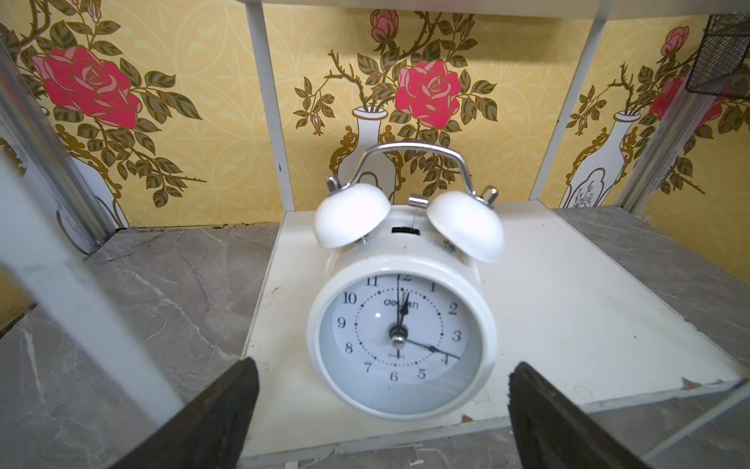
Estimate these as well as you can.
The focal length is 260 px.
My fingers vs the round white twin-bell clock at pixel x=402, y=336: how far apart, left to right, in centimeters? I'd say 1.1 cm to the right.
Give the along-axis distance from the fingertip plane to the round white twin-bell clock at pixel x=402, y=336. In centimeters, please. Roughly 2.3 cm ahead of the tips.
